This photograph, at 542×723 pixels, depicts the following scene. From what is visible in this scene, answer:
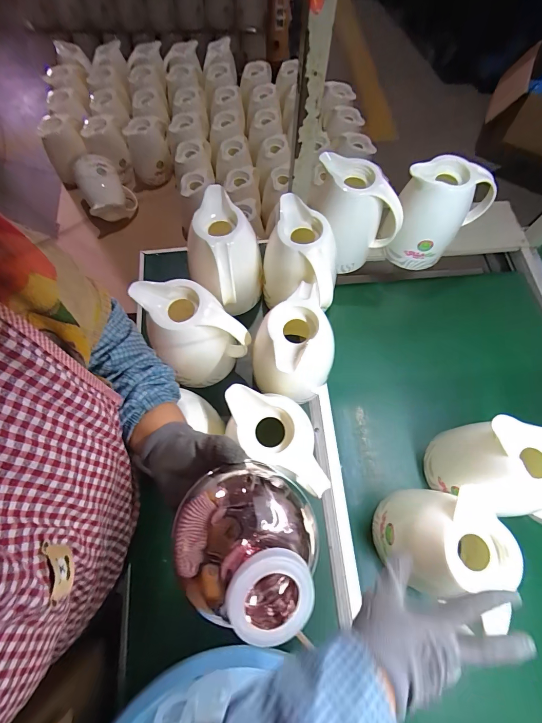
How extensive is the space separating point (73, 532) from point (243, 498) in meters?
0.14

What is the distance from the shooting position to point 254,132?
134.1 centimetres

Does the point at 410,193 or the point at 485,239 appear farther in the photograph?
the point at 485,239

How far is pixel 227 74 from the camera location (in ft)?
4.39

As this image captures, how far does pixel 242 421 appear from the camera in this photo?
0.46 m

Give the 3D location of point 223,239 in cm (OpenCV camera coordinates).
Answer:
(-7.8, -20.0, 55.0)

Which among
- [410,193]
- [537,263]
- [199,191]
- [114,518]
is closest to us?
[114,518]

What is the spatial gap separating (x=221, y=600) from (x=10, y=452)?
7.29 inches

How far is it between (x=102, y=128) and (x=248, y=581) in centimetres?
150.7

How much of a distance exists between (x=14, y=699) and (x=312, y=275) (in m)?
0.56

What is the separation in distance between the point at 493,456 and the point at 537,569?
316mm

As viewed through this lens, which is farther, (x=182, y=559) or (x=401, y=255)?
(x=401, y=255)

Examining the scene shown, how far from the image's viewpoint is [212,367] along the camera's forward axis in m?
0.59

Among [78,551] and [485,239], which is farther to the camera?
[485,239]

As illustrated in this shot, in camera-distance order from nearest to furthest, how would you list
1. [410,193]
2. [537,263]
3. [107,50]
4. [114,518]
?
[114,518] → [410,193] → [537,263] → [107,50]

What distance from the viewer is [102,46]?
1440mm

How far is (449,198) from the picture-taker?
0.64 metres

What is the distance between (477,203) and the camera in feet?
2.31

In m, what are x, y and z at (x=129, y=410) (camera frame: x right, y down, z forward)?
(-0.155, 0.053, 0.368)

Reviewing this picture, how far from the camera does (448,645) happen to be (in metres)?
0.29

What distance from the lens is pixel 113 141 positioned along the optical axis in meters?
1.25

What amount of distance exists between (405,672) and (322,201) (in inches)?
26.55

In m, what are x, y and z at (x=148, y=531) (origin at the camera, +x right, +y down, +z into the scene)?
(-0.202, 0.279, 0.554)
